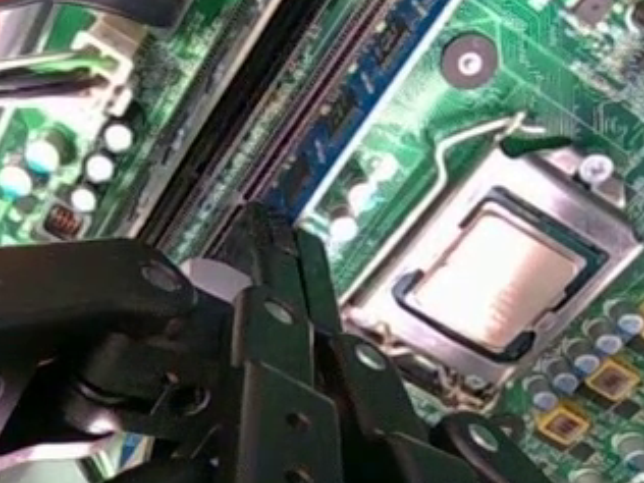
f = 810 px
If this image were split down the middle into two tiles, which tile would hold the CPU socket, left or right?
Right
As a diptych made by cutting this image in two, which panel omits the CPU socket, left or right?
Left
